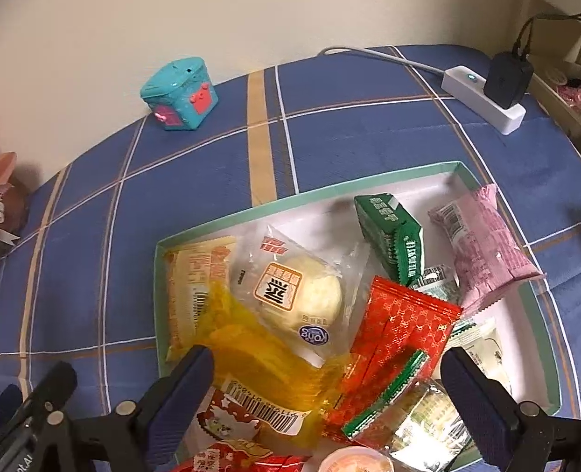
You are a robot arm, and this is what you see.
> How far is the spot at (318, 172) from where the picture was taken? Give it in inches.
I'd estimate 10.8 inches.
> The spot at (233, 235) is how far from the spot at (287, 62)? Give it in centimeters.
32.2 centimeters or so.
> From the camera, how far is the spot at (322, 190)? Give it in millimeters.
It's about 231 millimeters away.
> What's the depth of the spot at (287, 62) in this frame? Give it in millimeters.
Around 404 millimeters.
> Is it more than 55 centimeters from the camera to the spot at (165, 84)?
no
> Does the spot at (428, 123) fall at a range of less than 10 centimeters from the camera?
no
